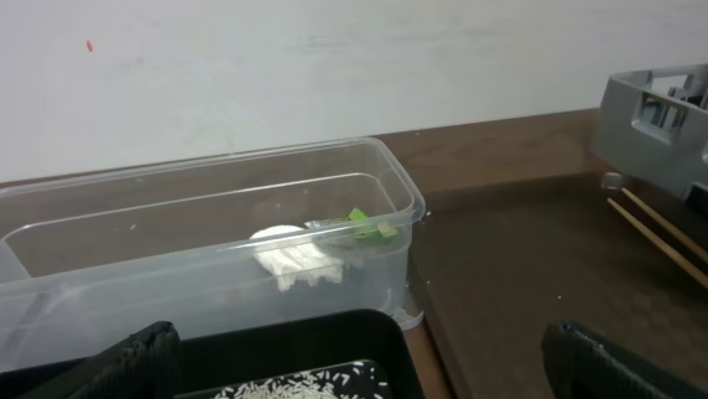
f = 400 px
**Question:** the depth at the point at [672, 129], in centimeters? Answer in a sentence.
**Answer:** From the viewpoint of this photo, the point at [672, 129] is 41.7 centimeters away.

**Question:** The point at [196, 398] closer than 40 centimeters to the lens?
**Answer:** Yes

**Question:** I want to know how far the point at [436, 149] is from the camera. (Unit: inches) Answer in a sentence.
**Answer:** The point at [436, 149] lies at roughly 22.3 inches from the camera.

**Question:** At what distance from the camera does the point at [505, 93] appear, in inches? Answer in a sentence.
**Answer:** The estimated depth of the point at [505, 93] from the camera is 24.7 inches.

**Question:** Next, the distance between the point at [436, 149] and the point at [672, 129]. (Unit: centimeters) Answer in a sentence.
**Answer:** The 3D distance between the point at [436, 149] and the point at [672, 129] comes to 26.8 centimeters.

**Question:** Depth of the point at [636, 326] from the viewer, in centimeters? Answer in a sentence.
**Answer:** Along the camera's viewing axis, the point at [636, 326] is 28.8 centimeters out.

